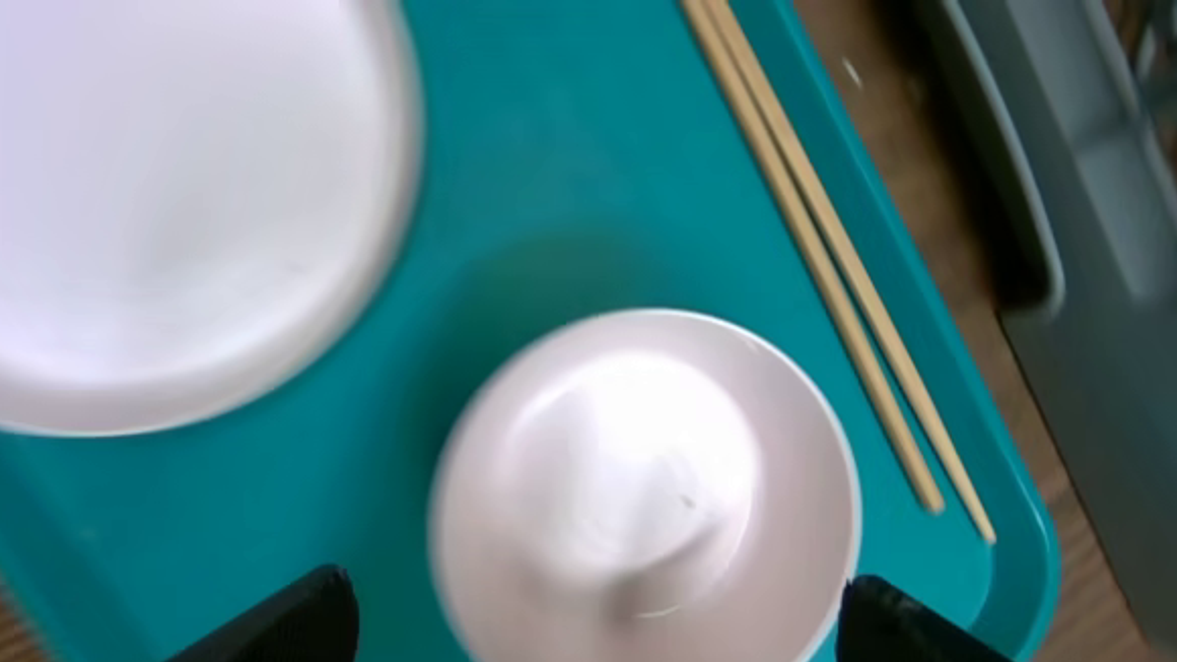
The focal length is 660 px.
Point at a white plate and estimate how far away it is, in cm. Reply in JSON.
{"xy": [646, 504], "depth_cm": 21.3}
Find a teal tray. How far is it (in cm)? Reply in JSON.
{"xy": [595, 206], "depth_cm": 22.2}
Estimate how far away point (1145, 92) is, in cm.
17.0
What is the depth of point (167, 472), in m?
0.212
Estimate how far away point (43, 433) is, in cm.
20.7
